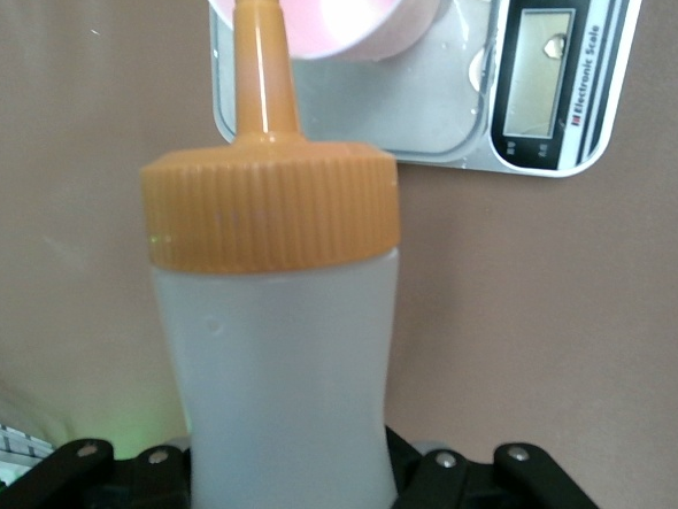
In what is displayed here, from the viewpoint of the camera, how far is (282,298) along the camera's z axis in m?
0.075

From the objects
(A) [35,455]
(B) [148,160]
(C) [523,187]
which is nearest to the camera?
(C) [523,187]

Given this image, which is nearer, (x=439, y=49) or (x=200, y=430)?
(x=200, y=430)

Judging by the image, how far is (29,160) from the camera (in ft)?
1.189

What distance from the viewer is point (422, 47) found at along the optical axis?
7.82 inches

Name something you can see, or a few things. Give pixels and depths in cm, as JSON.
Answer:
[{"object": "sauce", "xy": [275, 355], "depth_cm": 7.8}]

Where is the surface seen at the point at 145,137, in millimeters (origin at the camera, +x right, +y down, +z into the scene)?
(-137, -83, 314)

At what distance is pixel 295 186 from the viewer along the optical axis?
0.232ft

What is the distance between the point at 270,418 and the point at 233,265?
0.098 feet

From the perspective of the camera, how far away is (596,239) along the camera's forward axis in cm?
22.8

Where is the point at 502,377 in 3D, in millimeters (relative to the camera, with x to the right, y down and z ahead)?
(99, 75, 267)

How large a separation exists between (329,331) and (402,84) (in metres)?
0.160

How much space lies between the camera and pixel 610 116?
195 mm

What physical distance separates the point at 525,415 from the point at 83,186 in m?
0.358

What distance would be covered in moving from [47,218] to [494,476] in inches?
15.72

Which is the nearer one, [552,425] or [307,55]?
[307,55]

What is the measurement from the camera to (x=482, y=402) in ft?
0.908

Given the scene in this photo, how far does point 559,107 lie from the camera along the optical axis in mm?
200
